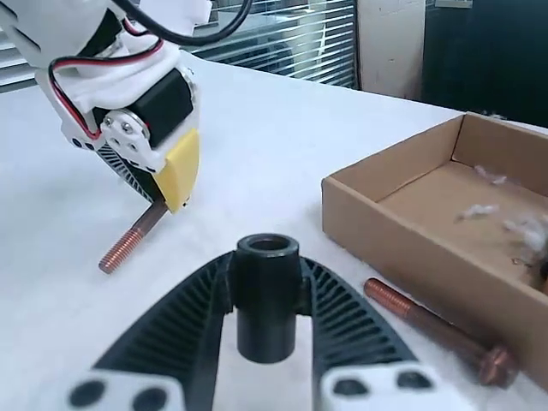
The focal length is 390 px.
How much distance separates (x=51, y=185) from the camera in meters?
0.36

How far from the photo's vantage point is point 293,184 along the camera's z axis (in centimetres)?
34.6

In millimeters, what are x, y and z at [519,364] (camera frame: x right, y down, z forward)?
(113, 75, 182)

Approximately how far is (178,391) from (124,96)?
172 millimetres

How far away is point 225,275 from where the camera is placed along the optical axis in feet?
0.40

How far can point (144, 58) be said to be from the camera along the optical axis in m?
0.21

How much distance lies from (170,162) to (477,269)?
6.90 inches

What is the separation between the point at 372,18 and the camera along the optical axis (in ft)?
4.57

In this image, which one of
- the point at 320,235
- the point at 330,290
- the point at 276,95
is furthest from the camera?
the point at 276,95

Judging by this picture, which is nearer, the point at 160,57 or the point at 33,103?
the point at 160,57

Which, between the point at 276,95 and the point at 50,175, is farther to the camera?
the point at 276,95

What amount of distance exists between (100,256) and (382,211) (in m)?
0.19

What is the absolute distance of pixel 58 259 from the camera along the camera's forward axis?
271 millimetres

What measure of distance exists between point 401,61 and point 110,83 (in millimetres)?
1455

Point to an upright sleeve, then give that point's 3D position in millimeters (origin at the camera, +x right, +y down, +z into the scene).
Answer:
[266,320], at (-4, 37, 123)

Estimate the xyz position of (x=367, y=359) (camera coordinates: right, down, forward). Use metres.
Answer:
(0.019, 0.033, 0.084)

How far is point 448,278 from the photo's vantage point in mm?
197

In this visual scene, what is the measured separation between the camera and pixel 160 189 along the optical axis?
0.825 feet
